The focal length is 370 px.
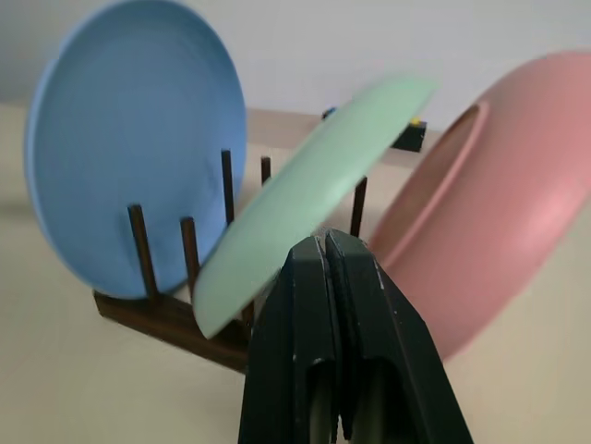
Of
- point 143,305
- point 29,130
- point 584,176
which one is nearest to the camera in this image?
point 584,176

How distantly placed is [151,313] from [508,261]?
0.744 ft

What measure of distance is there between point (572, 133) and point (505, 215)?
34 mm

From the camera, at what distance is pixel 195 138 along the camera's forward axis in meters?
0.292

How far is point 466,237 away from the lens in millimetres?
113

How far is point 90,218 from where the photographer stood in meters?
0.216

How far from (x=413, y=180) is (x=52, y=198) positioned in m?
0.206

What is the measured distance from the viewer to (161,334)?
0.253 m

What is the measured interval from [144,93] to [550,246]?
241 mm

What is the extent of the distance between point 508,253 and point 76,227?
0.695ft

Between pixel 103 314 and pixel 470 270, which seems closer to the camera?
pixel 470 270

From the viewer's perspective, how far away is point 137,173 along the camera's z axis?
0.813 ft

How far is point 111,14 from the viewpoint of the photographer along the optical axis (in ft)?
0.660

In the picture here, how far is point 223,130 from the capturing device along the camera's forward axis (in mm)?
315

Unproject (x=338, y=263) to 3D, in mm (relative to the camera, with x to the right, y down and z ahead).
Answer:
(10, 9, 77)

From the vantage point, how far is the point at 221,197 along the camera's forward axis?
12.74 inches

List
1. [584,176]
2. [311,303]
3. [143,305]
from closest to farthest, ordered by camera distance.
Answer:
[311,303] → [584,176] → [143,305]

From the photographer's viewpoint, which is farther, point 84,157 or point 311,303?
point 84,157

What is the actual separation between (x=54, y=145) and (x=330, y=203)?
158 millimetres

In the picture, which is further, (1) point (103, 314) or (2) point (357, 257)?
(1) point (103, 314)

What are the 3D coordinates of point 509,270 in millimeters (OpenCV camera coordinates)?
(65, 15, 107)

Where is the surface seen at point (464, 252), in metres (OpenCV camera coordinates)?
(0.055, 0.010, 0.113)

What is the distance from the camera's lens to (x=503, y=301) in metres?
0.108
